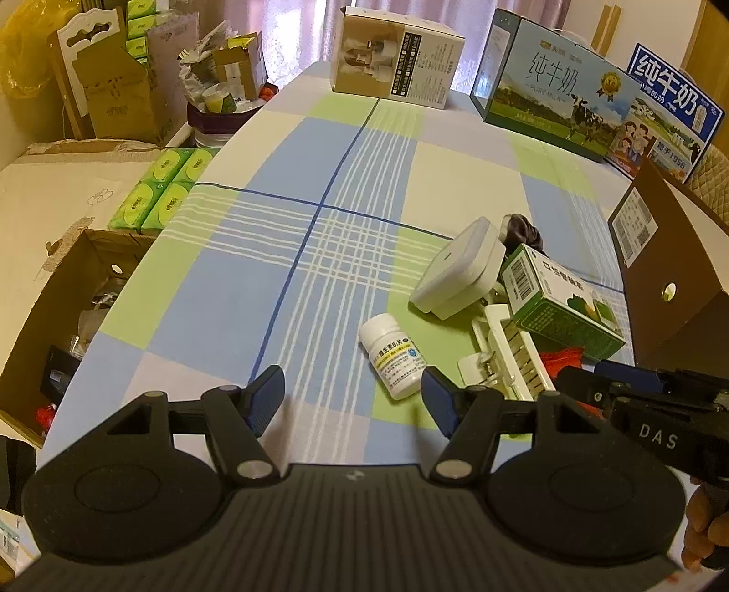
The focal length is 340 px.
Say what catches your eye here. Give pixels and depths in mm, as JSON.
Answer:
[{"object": "white pill bottle", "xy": [392, 360], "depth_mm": 186}]

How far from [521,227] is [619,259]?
0.657 feet

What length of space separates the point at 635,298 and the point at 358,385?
30.6 centimetres

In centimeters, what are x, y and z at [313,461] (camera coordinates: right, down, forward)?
(-2.3, 9.4, 16.8)

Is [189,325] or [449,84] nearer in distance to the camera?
[189,325]

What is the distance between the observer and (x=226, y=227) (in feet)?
0.869

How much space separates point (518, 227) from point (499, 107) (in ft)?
1.119

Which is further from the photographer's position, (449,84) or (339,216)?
(449,84)

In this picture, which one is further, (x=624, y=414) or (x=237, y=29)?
(x=237, y=29)

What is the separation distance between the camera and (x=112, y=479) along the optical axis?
0.151ft

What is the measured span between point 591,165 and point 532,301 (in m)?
0.503

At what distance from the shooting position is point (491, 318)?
21.2 centimetres

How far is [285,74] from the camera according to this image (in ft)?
4.265

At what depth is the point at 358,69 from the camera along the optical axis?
17.10 inches

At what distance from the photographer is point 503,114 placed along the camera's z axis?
0.473m

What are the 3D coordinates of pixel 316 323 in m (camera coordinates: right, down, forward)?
(-0.025, 0.022, 0.223)

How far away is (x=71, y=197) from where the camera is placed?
64.7 centimetres

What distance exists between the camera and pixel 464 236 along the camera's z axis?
224 millimetres
